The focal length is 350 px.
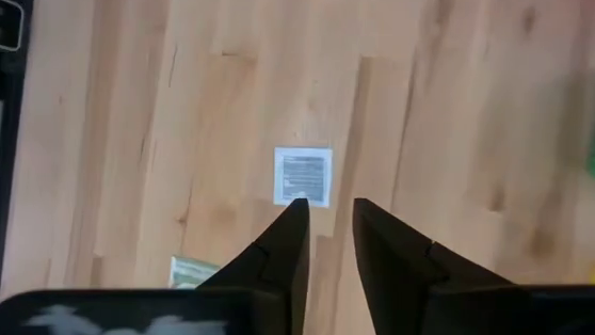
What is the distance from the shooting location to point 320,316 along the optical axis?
11.83 inches

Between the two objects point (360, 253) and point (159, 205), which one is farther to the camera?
point (159, 205)

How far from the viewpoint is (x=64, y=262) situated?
1.108 feet

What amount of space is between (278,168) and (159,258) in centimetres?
14.0

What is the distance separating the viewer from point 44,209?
0.339 metres

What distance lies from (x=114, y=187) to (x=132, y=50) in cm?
12.7

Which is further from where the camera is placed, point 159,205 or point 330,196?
point 159,205

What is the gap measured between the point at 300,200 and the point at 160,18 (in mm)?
281

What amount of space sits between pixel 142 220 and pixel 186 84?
5.13 inches

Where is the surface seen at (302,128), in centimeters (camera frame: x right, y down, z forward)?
(0.4, -3.3, 29.6)

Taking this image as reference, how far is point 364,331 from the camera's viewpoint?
0.969ft

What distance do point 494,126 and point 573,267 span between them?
0.417 feet

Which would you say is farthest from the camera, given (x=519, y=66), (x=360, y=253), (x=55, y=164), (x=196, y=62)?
(x=55, y=164)

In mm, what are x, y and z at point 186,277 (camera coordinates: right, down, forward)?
(-101, 100, 317)

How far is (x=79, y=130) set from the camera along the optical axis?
1.081 feet

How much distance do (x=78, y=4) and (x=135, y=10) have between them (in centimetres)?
6.0

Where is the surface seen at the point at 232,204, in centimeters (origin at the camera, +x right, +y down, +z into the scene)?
(-5.7, 3.2, 30.8)

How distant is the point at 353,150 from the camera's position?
0.952ft

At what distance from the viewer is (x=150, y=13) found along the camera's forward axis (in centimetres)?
31.4

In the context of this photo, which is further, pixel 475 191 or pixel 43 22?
pixel 43 22

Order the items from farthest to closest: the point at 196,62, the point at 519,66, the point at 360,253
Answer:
the point at 196,62, the point at 519,66, the point at 360,253

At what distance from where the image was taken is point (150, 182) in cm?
32.0

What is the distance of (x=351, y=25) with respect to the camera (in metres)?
0.286
